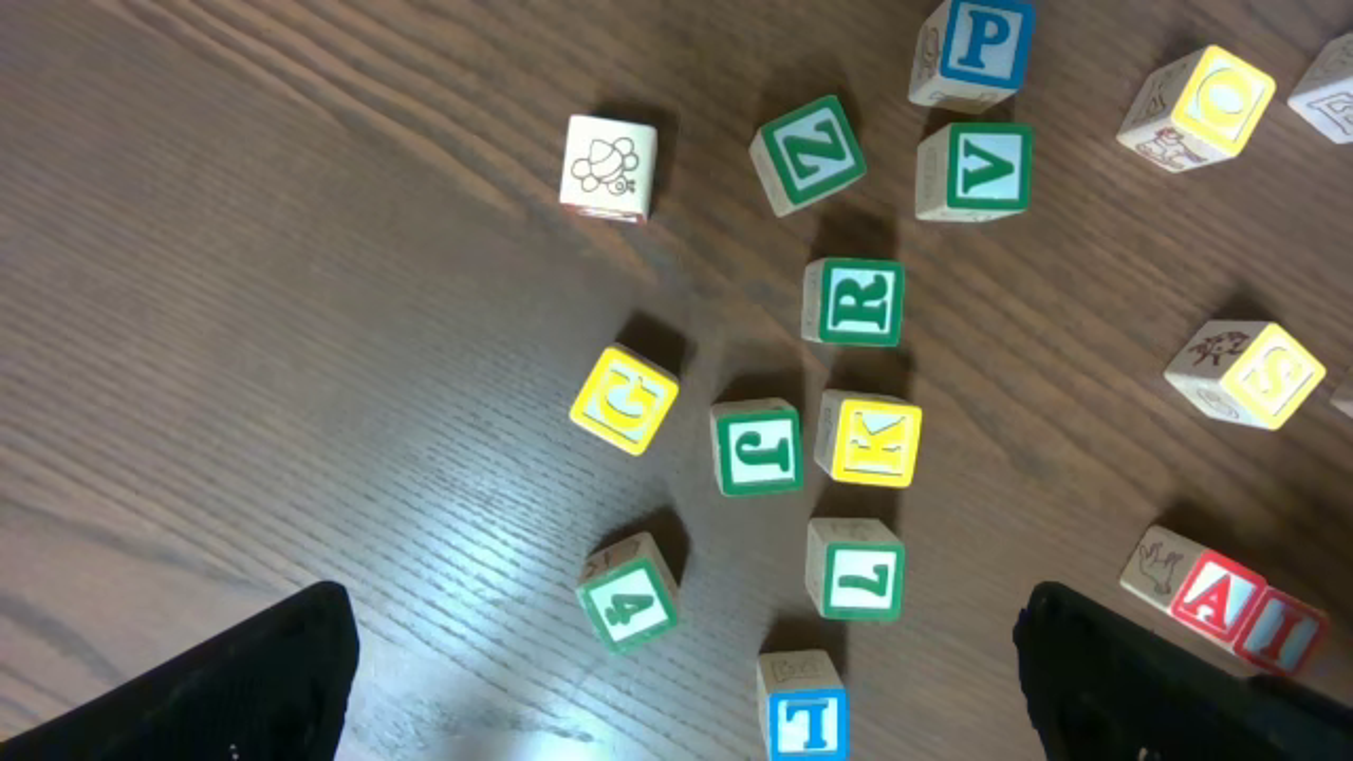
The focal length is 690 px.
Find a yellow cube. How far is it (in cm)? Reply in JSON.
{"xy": [626, 394], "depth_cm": 24.6}
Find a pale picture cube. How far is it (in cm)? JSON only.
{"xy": [614, 146], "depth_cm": 23.6}
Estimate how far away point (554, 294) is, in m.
0.270
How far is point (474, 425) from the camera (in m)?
0.274
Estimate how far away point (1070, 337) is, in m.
0.278
